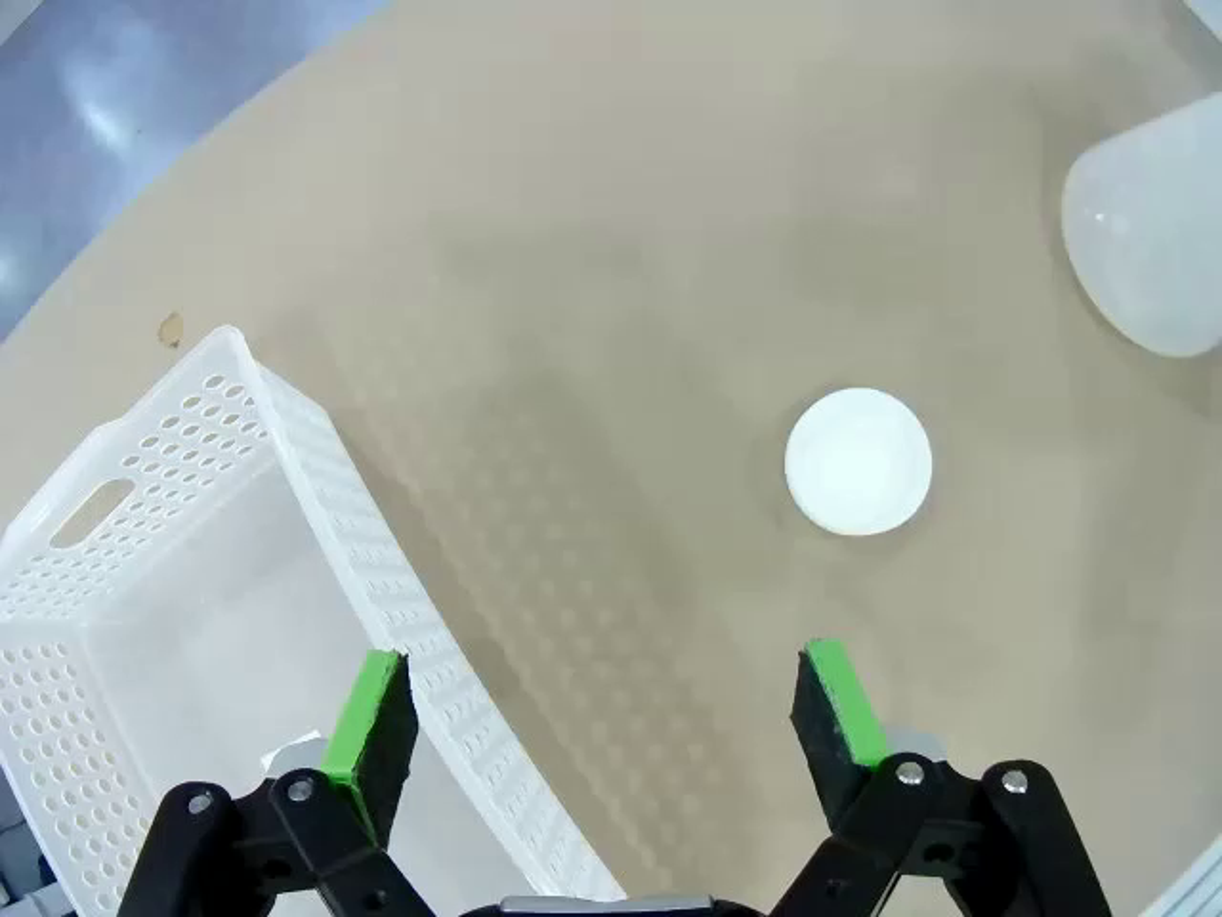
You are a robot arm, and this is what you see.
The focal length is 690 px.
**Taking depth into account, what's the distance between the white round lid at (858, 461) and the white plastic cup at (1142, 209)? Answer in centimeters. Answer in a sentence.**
The white round lid at (858, 461) and the white plastic cup at (1142, 209) sit about 17.3 centimeters from each other.

